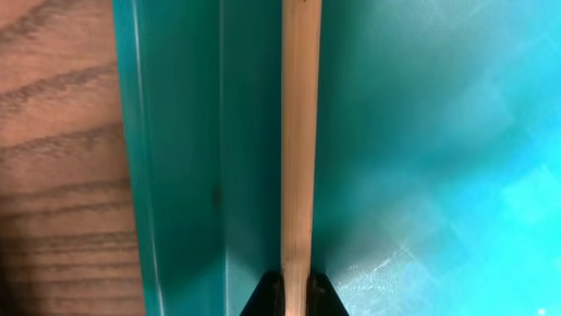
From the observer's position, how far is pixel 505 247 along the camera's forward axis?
3.45 inches

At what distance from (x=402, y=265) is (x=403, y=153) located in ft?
0.105

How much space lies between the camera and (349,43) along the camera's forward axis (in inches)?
2.97

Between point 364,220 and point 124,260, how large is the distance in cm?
7.0

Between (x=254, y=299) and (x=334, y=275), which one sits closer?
(x=254, y=299)

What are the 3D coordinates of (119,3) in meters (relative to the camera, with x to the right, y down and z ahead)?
(-0.033, -0.032, 0.074)

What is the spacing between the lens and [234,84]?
81 mm

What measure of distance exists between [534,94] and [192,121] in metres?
0.076

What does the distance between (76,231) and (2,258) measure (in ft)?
0.090

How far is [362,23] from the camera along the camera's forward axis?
7.4 centimetres

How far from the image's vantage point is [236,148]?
0.086m

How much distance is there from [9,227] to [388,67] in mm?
112

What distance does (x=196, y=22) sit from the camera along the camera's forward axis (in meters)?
0.076

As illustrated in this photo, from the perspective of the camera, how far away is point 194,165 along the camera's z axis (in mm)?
85

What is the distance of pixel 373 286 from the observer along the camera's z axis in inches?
3.78

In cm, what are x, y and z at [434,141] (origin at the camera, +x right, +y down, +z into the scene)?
(3.6, -0.4, 8.0)

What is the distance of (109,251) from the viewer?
0.103 meters

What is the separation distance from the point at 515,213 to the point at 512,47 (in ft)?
0.131

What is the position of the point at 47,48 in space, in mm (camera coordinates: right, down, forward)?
(-54, -25, 84)
